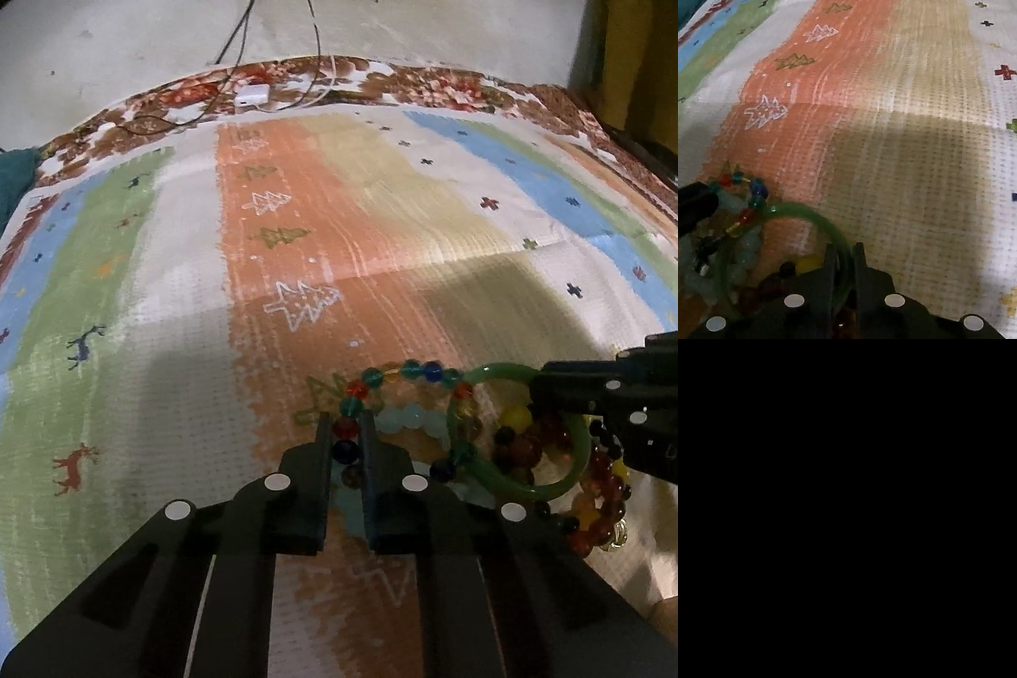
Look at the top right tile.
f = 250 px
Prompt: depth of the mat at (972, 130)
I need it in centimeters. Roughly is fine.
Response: Approximately 15 centimeters

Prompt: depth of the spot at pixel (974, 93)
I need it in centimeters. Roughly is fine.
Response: Approximately 17 centimeters

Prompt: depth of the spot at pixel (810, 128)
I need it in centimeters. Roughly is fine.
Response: Approximately 17 centimeters

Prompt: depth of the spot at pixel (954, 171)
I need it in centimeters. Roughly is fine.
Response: Approximately 14 centimeters

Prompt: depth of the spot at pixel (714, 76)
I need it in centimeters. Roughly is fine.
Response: Approximately 25 centimeters

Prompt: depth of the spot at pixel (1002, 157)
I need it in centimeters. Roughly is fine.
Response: Approximately 13 centimeters

